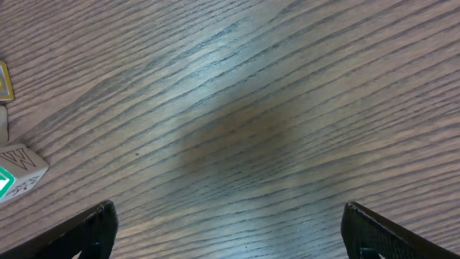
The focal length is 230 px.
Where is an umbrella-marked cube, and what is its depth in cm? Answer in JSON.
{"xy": [23, 165], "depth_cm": 17.7}
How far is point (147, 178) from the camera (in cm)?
19.3
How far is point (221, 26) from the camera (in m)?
0.173
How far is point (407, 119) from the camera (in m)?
0.175
